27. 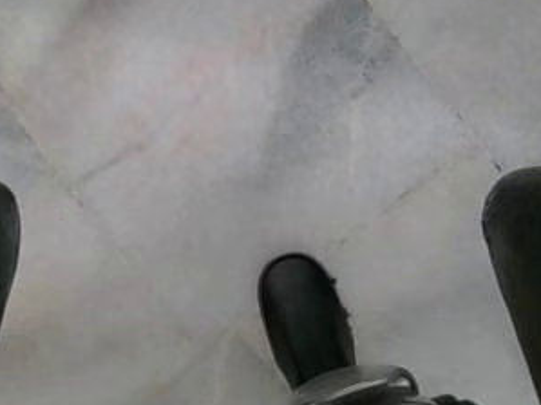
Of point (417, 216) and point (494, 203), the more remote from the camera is point (417, 216).
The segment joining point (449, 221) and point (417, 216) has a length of 2.9 cm.
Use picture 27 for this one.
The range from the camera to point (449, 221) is 67.2 cm.
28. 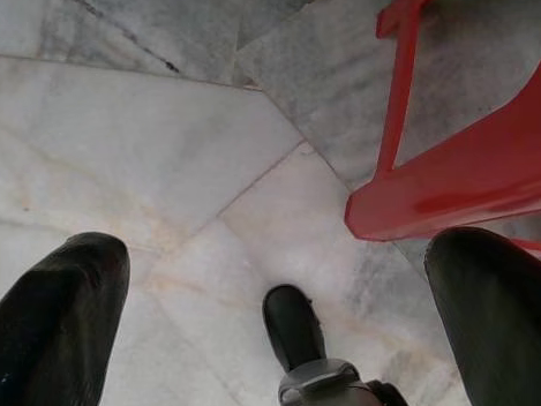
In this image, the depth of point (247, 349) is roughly 65.0 cm.
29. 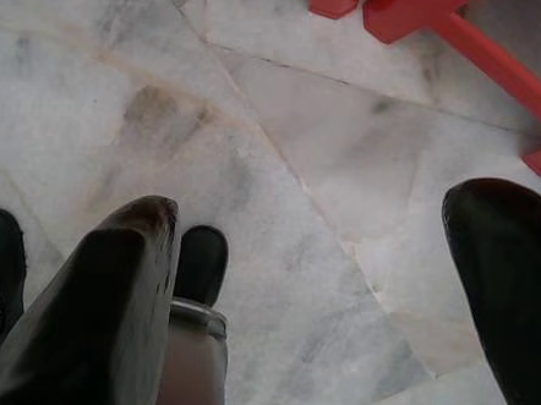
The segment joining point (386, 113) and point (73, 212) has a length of 43.2 cm.
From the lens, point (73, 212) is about 64.0 cm away.
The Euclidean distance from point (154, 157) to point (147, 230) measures 58.4 cm.
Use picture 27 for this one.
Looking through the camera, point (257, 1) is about 66.1 cm away.
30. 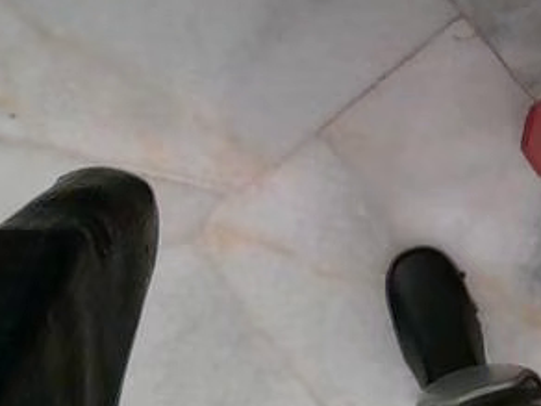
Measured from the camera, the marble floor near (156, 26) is 68.2 cm away.
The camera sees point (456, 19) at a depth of 64.5 cm.
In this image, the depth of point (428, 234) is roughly 65.5 cm.
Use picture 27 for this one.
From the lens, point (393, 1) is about 66.9 cm away.
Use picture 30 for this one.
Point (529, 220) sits 64.3 cm from the camera.
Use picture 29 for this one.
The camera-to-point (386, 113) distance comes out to 65.7 cm.
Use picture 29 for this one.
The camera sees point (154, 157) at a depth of 64.4 cm.
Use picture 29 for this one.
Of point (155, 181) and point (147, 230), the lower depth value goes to point (147, 230).
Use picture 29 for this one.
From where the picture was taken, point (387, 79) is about 65.4 cm away.
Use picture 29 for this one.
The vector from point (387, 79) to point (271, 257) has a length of 27.8 cm.
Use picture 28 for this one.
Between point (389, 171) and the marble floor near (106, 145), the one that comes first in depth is point (389, 171).
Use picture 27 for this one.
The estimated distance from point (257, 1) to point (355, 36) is 9.3 cm.
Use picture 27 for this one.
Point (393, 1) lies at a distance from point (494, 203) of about 59.8 cm.
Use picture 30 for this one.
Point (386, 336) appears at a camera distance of 66.2 cm.
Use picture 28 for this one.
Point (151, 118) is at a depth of 67.3 cm.
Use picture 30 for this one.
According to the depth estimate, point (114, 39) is 68.8 cm from the camera.
